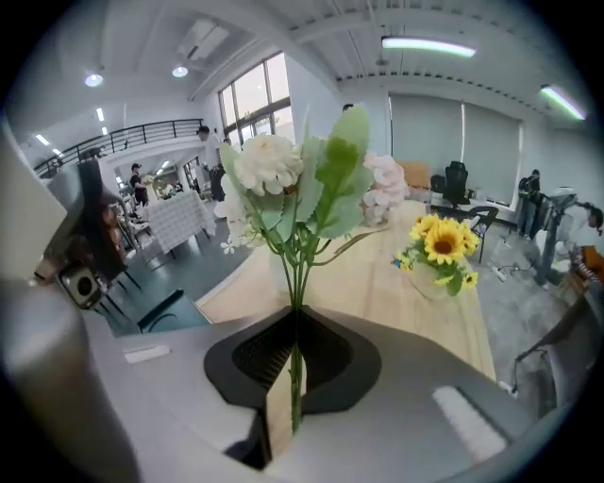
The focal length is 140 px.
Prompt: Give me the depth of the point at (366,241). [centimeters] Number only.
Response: 50.3

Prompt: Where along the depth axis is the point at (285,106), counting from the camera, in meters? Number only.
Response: 3.394

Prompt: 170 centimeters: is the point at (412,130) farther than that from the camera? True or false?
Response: True

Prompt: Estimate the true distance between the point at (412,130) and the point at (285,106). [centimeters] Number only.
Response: 355.0

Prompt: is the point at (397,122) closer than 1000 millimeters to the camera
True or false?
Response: False

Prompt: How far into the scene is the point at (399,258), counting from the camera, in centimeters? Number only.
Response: 28.5

